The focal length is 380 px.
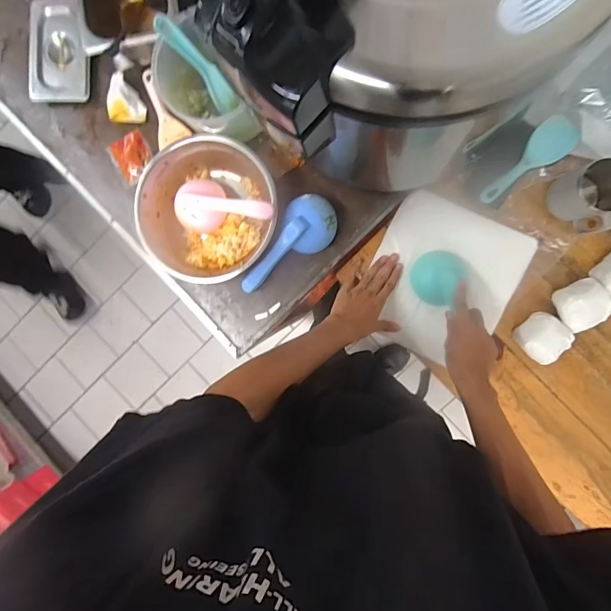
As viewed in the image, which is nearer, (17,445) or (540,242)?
(540,242)

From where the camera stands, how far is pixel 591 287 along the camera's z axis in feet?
2.068

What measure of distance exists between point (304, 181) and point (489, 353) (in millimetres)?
420

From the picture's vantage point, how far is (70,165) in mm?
718

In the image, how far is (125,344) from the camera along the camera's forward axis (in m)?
1.493

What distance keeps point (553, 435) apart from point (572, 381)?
10.6 cm

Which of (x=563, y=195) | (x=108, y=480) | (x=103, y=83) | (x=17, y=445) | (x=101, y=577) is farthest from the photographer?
(x=17, y=445)

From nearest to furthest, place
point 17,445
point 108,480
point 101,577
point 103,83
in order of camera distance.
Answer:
point 101,577 < point 108,480 < point 103,83 < point 17,445

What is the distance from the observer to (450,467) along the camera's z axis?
350 mm

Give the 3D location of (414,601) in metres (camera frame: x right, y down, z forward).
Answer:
(0.071, 0.190, 0.252)

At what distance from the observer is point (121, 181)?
712 mm

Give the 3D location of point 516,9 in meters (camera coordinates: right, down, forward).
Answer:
(0.159, -0.223, 0.273)

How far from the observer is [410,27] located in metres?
0.705

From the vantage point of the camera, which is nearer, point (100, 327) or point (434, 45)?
point (434, 45)

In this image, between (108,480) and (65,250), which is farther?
(65,250)

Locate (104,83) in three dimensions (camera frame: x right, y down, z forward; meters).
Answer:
(-0.371, -0.411, 0.697)

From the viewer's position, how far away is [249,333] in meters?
0.693

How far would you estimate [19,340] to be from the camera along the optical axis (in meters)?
1.512

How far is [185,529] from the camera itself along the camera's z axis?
9.44 inches

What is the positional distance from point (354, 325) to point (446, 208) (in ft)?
0.880

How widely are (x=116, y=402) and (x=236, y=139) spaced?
1.280 m

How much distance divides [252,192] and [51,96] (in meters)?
0.388

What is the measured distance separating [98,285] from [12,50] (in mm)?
910
